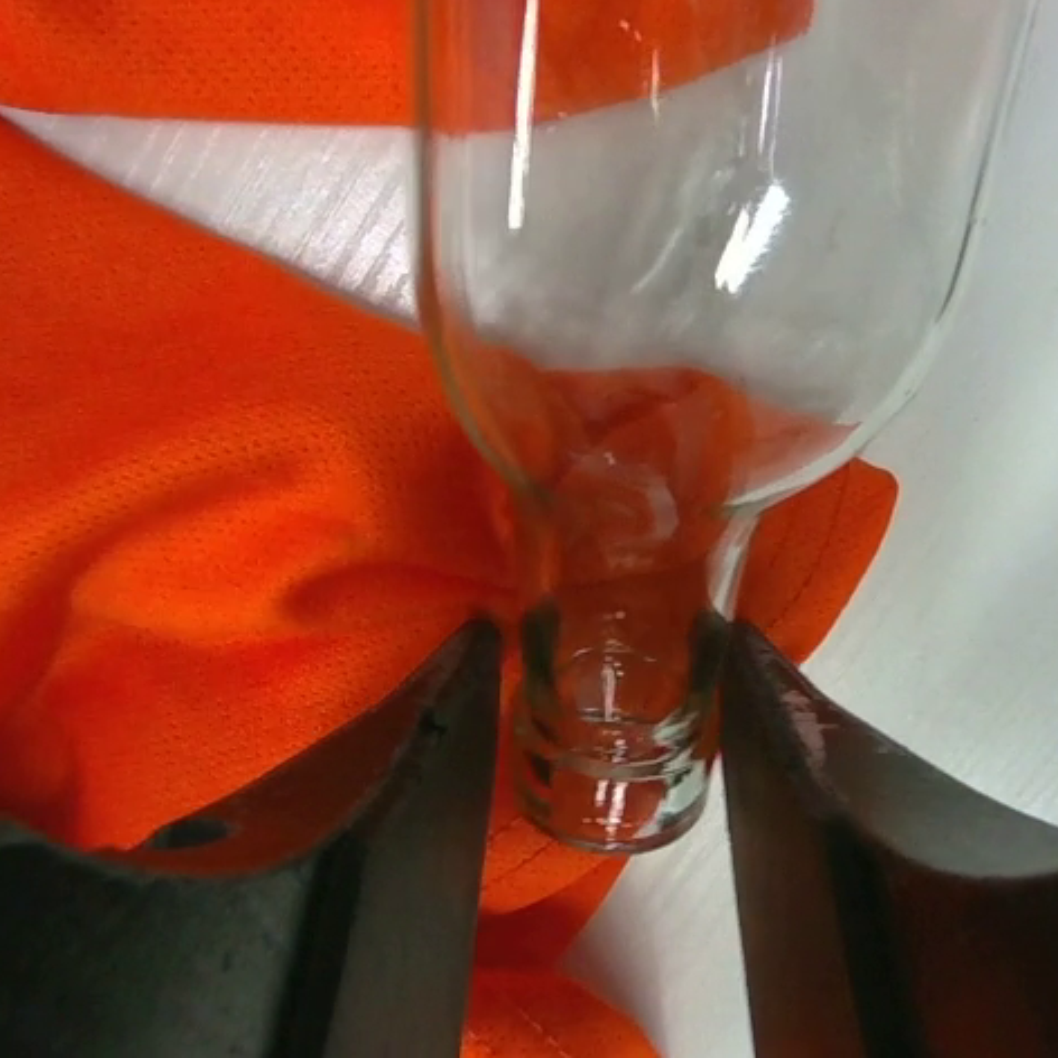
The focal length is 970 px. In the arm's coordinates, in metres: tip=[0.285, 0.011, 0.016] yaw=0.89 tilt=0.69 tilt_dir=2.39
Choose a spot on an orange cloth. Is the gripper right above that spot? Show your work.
Orange cloth: pixel (70, 530)
Spot straight below the gripper: (605, 643)
Error right in the image ≈ -0.064 m
Error up in the image ≈ 0.025 m
Image right, in the arm's axes = (cos(yaw), sin(yaw)) = (cos(0.89), sin(0.89)) = (0.629, 0.777)
Image up, in the arm's axes = (-sin(yaw), cos(yaw)) = (-0.777, 0.629)
Move = error right * image right + error up * image up = -0.064 * (0.629, 0.777) + 0.025 * (-0.777, 0.629) = (-0.060, -0.034) m
New position = tip + move = (0.285, 0.011) + (-0.060, -0.034) = (0.225, -0.023) m
Length of the move = sqrt((-0.060)^2 + (-0.034)^2) = 0.069 m
Lined up (within 0.02 m)? 0.069 >= 0.02, so no
